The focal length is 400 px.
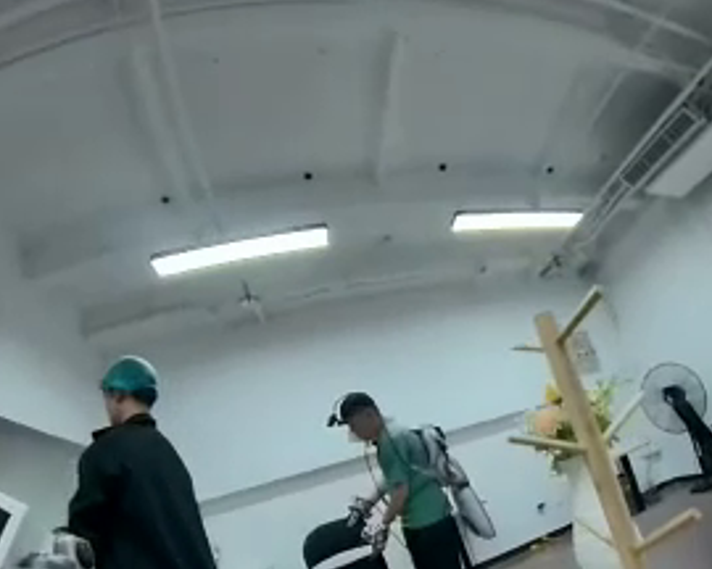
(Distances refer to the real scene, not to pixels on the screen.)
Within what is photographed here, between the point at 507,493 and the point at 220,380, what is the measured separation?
9.814 feet

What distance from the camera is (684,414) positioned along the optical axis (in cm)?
219.8

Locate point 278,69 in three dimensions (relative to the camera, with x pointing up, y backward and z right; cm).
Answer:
(128.3, -254.6, -51.9)

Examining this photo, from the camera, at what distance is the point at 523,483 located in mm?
3365

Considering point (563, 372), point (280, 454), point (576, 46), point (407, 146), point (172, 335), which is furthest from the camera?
point (172, 335)

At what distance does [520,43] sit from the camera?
8.092 feet

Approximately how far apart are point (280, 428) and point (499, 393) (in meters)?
2.163

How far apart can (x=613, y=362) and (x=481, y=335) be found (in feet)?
5.416

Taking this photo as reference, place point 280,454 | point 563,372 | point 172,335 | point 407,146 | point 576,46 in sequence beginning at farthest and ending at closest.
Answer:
point 172,335
point 280,454
point 407,146
point 576,46
point 563,372

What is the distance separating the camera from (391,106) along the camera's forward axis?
9.061 ft

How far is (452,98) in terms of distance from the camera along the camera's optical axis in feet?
9.307

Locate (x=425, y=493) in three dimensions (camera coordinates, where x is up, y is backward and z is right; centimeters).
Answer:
(-108.0, -189.5, 30.8)

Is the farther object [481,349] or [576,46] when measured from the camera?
[481,349]

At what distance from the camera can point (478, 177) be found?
3456 millimetres

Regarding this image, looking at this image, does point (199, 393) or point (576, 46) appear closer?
point (576, 46)

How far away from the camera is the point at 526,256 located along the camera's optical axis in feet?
13.525

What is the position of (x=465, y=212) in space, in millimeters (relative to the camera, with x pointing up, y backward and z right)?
(559, -2987, 773)

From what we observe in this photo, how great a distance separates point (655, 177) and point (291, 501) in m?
4.268

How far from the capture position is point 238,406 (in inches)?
149.72

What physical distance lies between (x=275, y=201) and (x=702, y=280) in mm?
3782

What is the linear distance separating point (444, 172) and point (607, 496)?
11.263 ft

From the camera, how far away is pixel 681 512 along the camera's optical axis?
51.1cm

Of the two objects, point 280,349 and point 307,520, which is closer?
point 307,520
